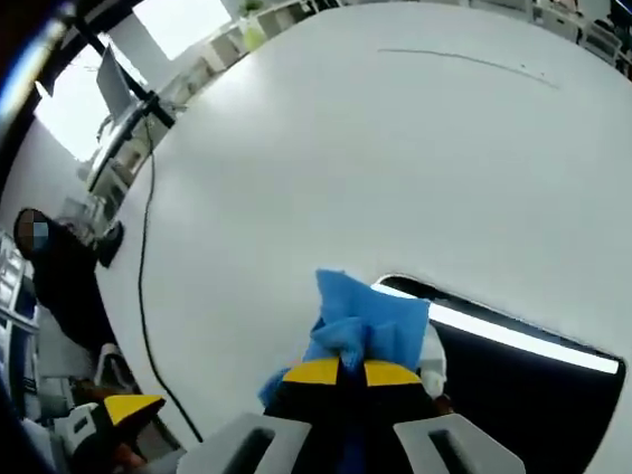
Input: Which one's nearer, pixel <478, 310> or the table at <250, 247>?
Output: pixel <478, 310>
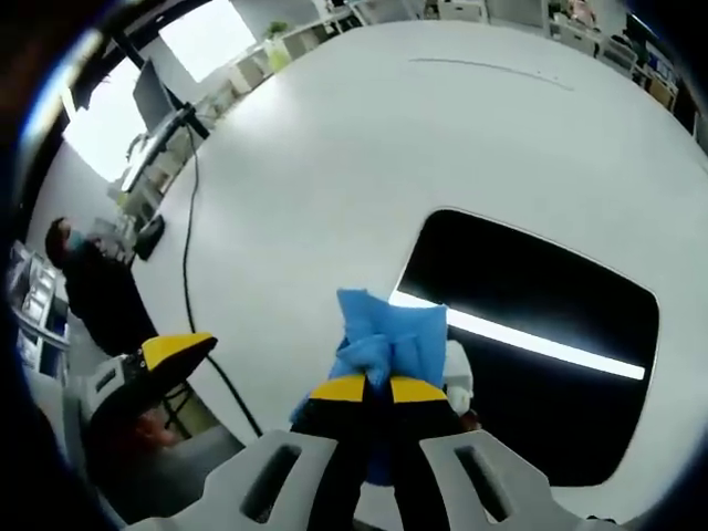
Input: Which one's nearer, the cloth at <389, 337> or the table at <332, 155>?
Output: cloth
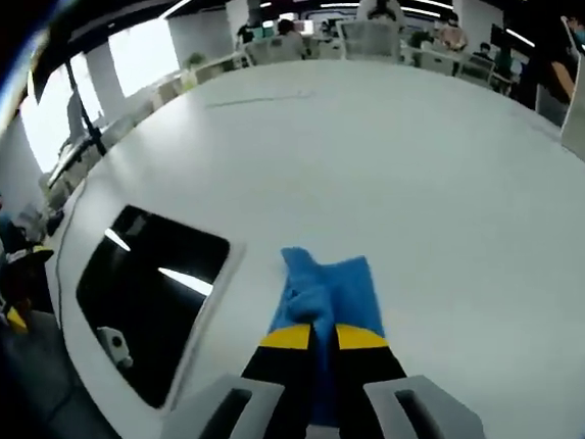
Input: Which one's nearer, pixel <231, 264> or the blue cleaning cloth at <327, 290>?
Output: blue cleaning cloth at <327, 290>
